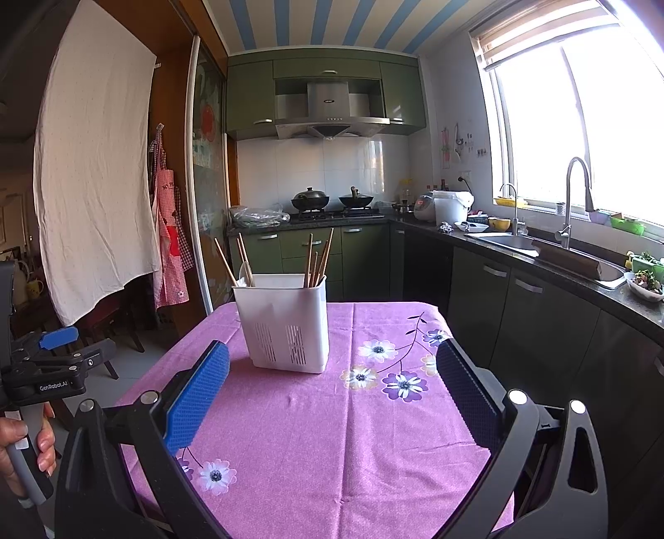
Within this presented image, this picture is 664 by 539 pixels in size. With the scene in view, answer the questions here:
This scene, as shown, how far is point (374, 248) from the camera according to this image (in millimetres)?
2018

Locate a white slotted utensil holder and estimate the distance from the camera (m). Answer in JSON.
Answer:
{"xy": [284, 320], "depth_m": 0.378}

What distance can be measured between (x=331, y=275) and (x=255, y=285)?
1627mm

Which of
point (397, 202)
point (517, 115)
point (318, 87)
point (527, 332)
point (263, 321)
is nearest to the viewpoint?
point (263, 321)

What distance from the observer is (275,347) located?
400 mm

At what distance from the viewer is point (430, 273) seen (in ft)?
4.62

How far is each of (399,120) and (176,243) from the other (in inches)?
77.27

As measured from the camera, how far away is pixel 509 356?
751mm

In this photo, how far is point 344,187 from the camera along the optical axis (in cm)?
236.6

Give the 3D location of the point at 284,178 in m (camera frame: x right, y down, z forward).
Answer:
(-0.428, -0.898, 2.262)

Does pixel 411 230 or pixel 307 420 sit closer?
pixel 307 420

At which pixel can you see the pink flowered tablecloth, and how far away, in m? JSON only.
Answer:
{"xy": [332, 434], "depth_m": 0.282}

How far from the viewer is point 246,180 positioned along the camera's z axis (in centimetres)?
222.8

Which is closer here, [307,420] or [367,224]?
[307,420]

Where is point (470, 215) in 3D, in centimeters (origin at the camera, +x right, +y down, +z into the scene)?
(85.2, -35.1, 136.0)

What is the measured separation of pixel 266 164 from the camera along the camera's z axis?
2.21 m

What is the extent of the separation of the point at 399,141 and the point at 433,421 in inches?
103.61

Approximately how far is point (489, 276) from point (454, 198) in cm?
62.6

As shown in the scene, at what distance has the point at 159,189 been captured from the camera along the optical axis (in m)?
1.13
